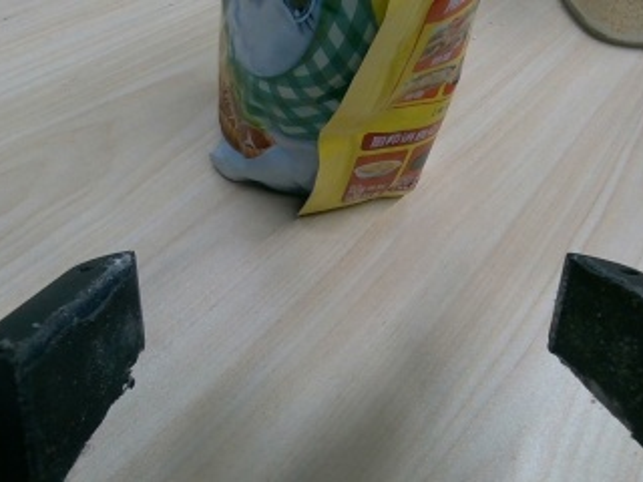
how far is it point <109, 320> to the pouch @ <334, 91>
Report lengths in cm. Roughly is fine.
7 cm.
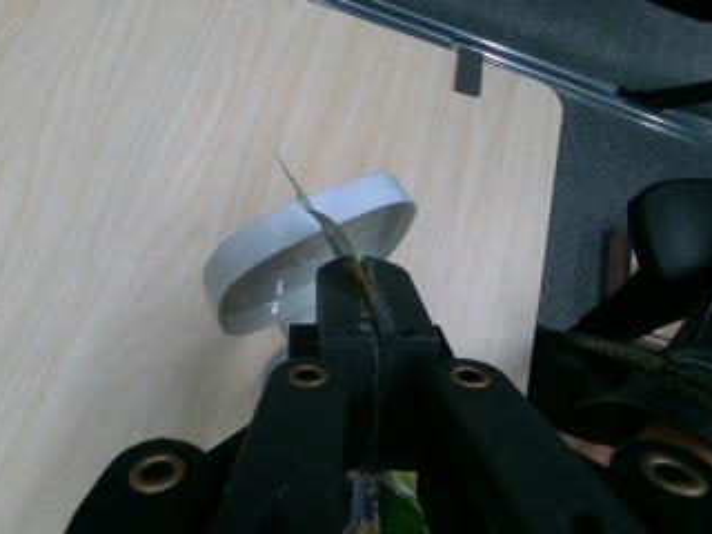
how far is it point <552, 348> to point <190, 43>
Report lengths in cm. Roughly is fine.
36 cm.
